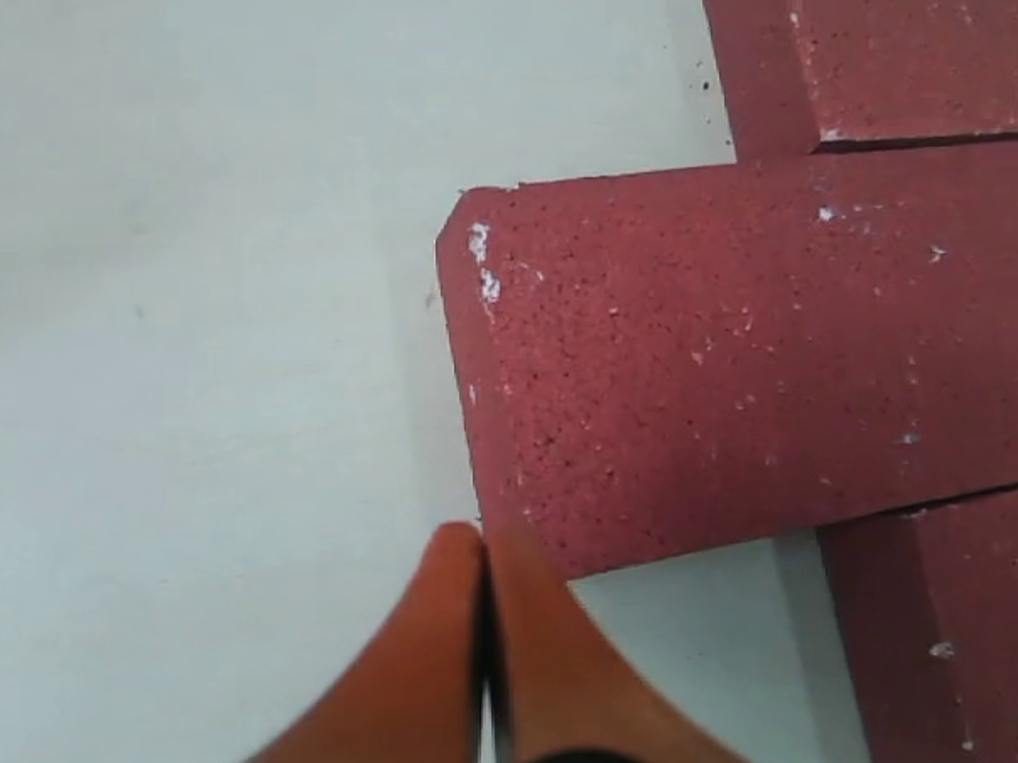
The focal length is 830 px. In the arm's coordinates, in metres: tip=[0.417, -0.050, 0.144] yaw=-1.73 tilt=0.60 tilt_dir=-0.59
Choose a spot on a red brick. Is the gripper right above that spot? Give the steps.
Red brick: at (922, 581)
Where the gripper would land: (342, 549)
Error right in the picture ≈ 0.175 m
Error up in the picture ≈ -0.008 m
Picture right, in the arm's axes = (cos(yaw), sin(yaw)) = (cos(-1.73), sin(-1.73)) = (-0.159, -0.987)
Picture up, in the arm's axes = (-sin(yaw), cos(yaw)) = (0.987, -0.159)
Move = error right × picture right + error up × picture up = 0.175 × (-0.159, -0.987) + (-0.008) × (0.987, -0.159) = (-0.036, -0.171) m
Target = tip + move = (0.417, -0.050) + (-0.036, -0.171) = (0.381, -0.221) m
Length of the move = √((-0.036)² + (-0.171)²) = 0.175 m
Lined up (within 0.02 m)? 0.175 ≥ 0.02, so no
